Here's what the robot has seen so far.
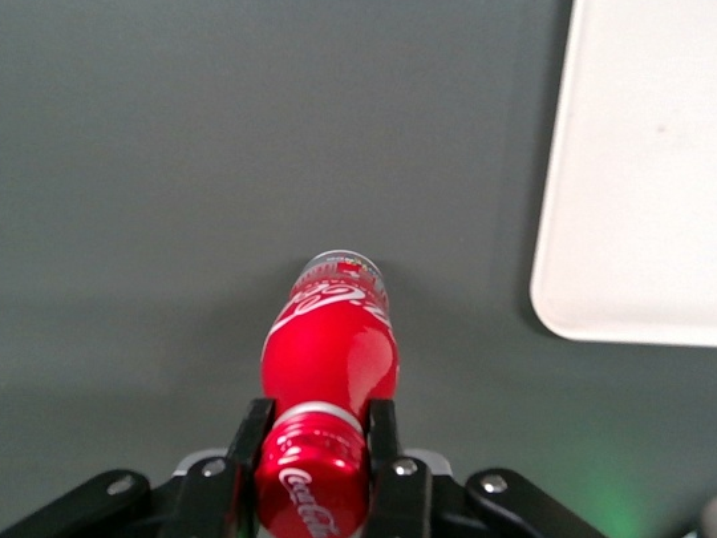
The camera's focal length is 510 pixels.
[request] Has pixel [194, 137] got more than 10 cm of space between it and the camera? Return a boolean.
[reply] True
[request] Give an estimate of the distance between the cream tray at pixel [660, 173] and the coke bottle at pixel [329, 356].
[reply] Estimated: 25.8 cm.
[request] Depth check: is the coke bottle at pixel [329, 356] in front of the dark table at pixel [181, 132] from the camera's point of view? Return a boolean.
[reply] True
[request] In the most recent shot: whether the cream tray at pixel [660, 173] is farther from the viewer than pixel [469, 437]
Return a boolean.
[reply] False
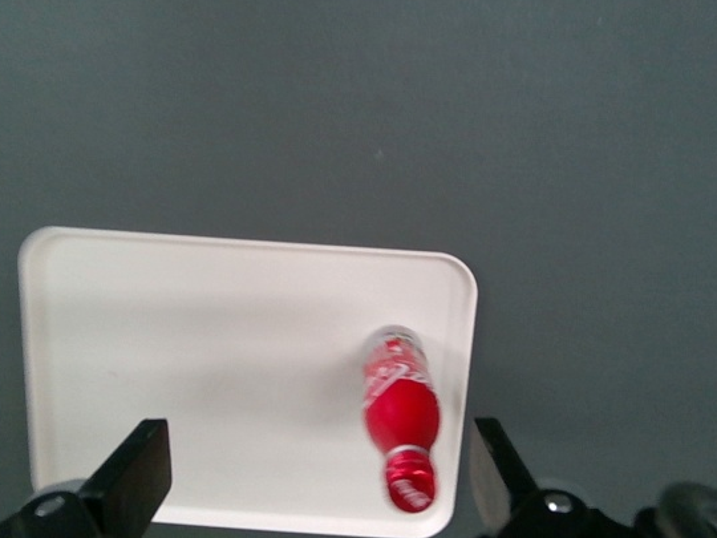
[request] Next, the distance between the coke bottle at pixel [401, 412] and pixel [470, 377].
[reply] They're about 14.0 cm apart.
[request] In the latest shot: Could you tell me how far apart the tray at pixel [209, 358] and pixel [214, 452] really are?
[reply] Somewhere around 8.6 cm.
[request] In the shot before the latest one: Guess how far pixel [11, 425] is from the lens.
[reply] 33.8 cm from the camera.
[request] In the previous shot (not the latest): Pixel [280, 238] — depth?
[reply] The depth is 31.0 cm.
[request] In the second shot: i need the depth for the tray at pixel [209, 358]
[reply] The tray at pixel [209, 358] sits about 42.2 cm away.
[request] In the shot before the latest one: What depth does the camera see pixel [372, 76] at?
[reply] 28.5 cm from the camera.
